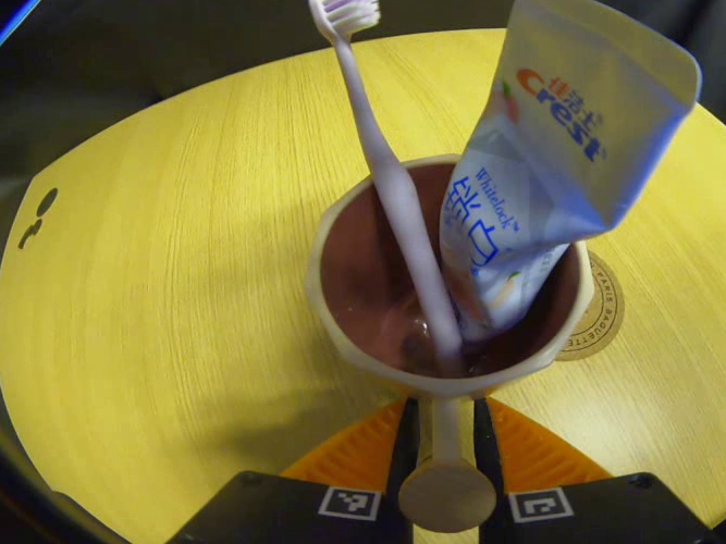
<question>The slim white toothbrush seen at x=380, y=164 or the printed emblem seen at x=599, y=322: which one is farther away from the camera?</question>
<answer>The printed emblem.</answer>
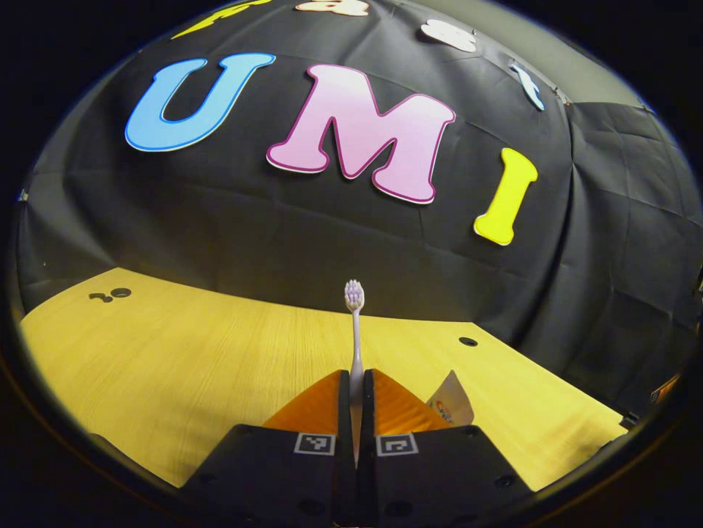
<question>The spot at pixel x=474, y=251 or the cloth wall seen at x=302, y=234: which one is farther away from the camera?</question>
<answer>The spot at pixel x=474, y=251.</answer>
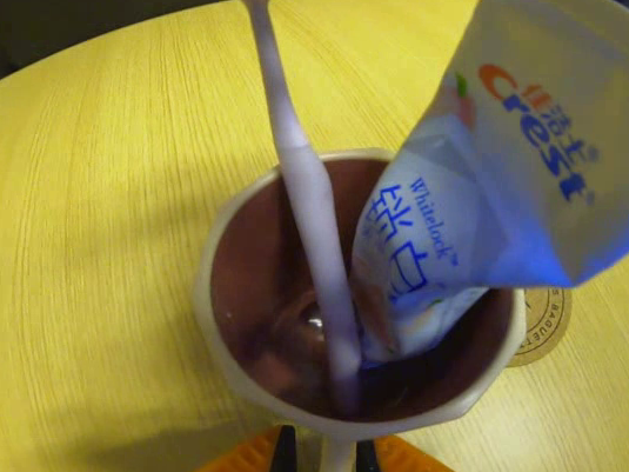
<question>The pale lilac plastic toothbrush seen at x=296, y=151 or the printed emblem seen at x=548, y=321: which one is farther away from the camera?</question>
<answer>The printed emblem.</answer>
